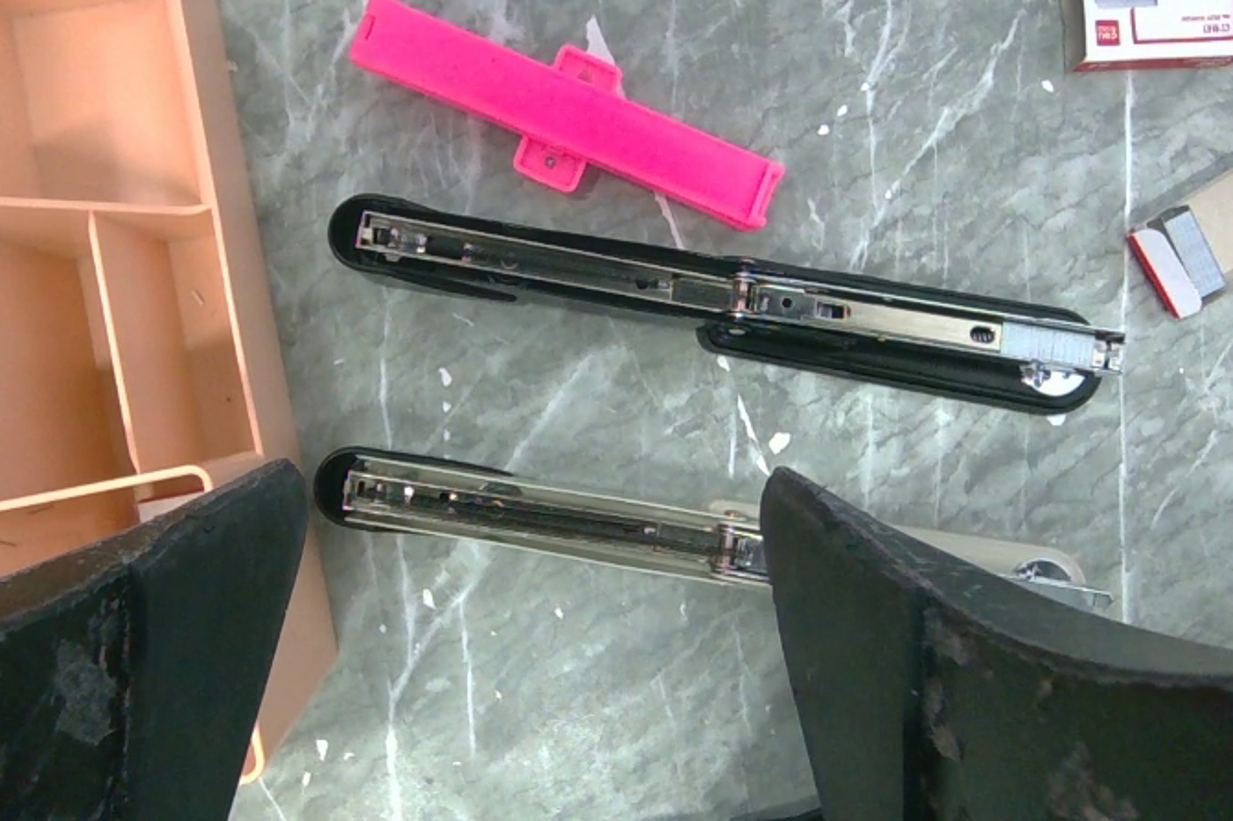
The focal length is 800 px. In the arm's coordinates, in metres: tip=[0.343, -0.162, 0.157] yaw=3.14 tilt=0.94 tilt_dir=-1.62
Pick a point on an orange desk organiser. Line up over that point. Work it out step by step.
Orange desk organiser: at (52, 249)
Going straight down, the gripper lands at: (521, 451)
Error right in the picture ≈ -0.153 m
Error up in the picture ≈ 0.065 m
Picture right, in the arm's axes = (cos(yaw), sin(yaw)) = (cos(3.14), sin(3.14)) = (-1.000, 0.002)
Picture up, in the arm's axes = (-sin(yaw), cos(yaw)) = (-0.002, -1.000)
Move = error right × picture right + error up × picture up = -0.153 × (-1.000, 0.002) + 0.065 × (-0.002, -1.000) = (0.153, -0.065) m
Goal = tip + move = (0.343, -0.162) + (0.153, -0.065) = (0.496, -0.227) m
Distance to move = √(0.153² + (-0.065)²) = 0.166 m
Lined up to begin with (within 0.02 m)? 0.166 ≥ 0.02, so no
